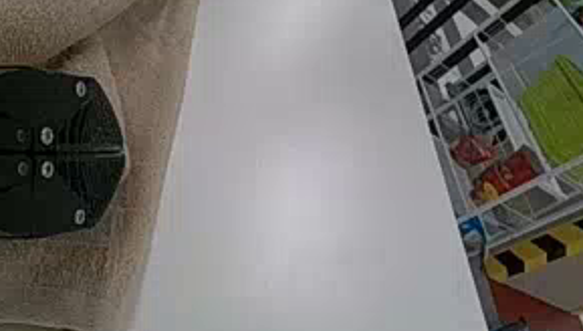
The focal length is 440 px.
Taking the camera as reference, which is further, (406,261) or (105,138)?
(406,261)

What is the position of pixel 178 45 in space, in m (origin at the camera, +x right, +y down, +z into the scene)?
(-0.084, -0.089, 0.318)

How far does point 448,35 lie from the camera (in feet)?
12.95

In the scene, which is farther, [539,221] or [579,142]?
[539,221]

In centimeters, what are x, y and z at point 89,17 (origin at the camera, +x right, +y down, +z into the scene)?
(-11.9, -8.8, 24.9)

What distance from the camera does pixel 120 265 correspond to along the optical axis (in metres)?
0.21

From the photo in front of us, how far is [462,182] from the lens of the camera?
5.361 feet

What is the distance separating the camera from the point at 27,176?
0.483 ft

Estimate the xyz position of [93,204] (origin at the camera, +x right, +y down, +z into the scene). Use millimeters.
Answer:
(-82, 16, 177)

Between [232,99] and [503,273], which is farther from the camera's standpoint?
[503,273]

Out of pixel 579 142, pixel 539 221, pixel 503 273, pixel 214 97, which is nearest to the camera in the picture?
pixel 214 97

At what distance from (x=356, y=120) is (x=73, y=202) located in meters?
0.33

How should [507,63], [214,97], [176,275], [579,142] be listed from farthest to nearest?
[507,63] → [579,142] → [214,97] → [176,275]

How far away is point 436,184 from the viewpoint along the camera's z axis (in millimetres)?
487

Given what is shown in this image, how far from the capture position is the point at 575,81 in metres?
1.36

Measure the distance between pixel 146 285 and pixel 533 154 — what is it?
1.54 metres

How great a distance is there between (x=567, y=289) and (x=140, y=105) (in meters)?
2.50

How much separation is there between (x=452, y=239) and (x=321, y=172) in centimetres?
17.0

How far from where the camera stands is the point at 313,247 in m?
0.32

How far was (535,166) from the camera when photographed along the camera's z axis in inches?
57.82

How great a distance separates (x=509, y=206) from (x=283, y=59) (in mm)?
1267

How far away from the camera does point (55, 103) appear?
0.525 ft

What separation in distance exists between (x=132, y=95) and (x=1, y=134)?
0.14 m
